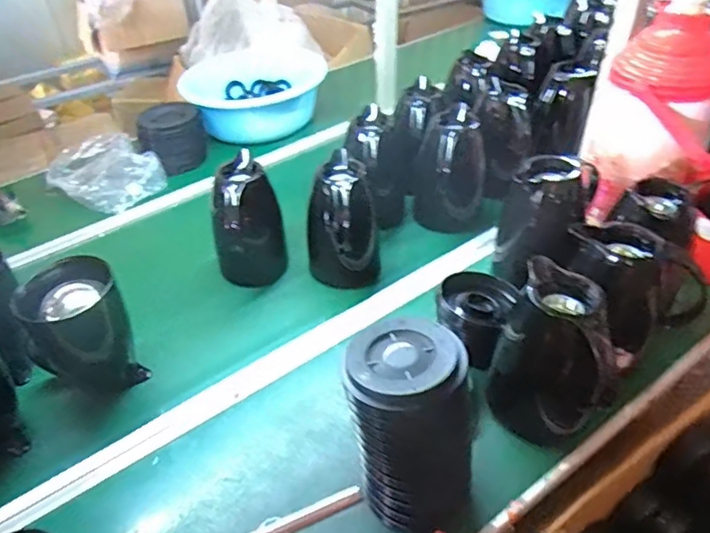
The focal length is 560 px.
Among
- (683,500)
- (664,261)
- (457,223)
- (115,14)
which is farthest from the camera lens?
(115,14)

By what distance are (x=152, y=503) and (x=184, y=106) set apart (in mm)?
898

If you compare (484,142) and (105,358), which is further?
(484,142)

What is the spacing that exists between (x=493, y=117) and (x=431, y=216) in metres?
0.231

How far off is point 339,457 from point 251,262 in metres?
0.391

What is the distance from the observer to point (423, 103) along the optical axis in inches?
43.03

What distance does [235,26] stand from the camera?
208.6cm

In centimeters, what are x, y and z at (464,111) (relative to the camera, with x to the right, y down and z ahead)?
(19.5, -27.8, 103.6)

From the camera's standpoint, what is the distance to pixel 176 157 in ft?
4.209

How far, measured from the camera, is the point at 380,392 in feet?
1.787

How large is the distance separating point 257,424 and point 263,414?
18 mm

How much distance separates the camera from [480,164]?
1.058 metres

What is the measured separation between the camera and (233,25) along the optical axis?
6.836ft

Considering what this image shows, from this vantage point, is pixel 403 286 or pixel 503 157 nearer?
pixel 403 286

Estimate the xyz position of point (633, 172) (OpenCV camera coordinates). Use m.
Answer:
(0.436, -0.148, 0.941)

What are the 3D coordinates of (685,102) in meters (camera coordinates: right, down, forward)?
(0.475, -0.238, 0.870)

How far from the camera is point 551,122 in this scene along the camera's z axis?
3.980 feet

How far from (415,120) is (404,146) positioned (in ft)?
0.174

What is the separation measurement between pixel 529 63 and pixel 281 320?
2.656 feet

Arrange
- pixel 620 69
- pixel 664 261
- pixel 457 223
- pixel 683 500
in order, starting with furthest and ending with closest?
pixel 457 223 → pixel 620 69 → pixel 683 500 → pixel 664 261

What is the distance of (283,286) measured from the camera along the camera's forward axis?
0.989 m

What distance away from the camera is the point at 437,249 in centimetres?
113.0

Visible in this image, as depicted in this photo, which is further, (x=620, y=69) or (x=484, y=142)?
(x=484, y=142)
